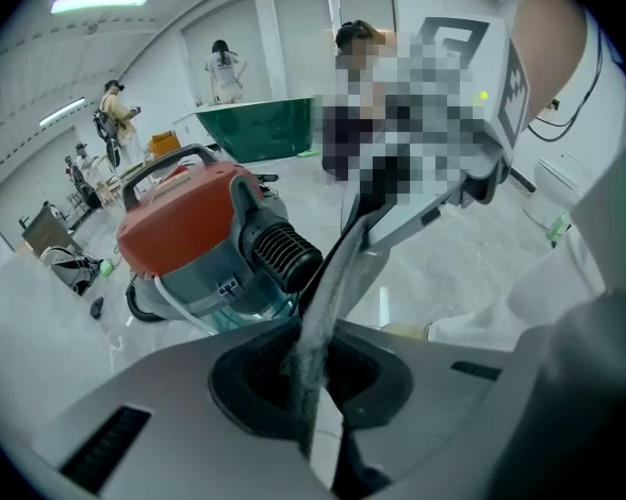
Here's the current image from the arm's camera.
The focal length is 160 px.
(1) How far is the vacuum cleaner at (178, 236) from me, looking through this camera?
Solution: about 0.125 m
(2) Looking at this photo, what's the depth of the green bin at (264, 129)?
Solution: about 1.176 m
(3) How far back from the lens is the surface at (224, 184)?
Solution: about 0.143 m
